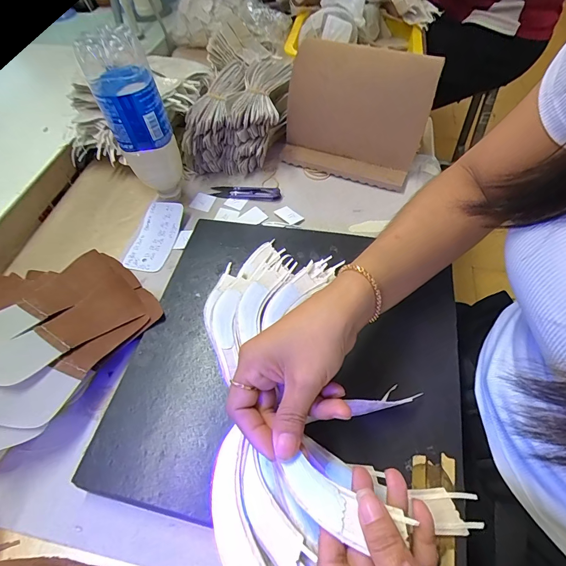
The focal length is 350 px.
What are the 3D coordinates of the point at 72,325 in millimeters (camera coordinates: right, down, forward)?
(-211, 42, 352)

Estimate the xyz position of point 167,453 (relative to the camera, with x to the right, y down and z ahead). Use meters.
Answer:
(-0.097, 0.143, 0.295)

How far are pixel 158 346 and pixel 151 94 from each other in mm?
264

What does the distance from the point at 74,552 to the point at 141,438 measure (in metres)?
0.09

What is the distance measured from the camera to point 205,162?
0.50m

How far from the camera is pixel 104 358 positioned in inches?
13.41

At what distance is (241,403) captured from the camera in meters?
0.24

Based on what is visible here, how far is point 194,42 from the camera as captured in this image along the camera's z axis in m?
0.76

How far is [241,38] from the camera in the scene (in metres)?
0.66

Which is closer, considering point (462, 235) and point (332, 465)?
point (332, 465)

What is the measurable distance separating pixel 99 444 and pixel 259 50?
0.72 metres

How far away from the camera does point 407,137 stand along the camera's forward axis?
46.4 centimetres

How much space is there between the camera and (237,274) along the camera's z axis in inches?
15.36

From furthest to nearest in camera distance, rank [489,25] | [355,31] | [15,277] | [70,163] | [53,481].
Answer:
1. [489,25]
2. [355,31]
3. [70,163]
4. [15,277]
5. [53,481]

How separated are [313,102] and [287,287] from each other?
280 millimetres

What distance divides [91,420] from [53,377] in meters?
0.05

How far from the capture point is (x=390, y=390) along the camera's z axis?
1.028ft

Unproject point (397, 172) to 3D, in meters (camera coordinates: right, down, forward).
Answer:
(0.158, -0.153, 0.487)

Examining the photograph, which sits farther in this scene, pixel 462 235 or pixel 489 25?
pixel 489 25

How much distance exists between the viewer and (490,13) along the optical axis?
89.4 centimetres

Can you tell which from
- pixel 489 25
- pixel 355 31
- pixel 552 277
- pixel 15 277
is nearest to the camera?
pixel 552 277

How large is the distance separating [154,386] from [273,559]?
6.66 inches

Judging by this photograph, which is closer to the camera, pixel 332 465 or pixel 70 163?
pixel 332 465
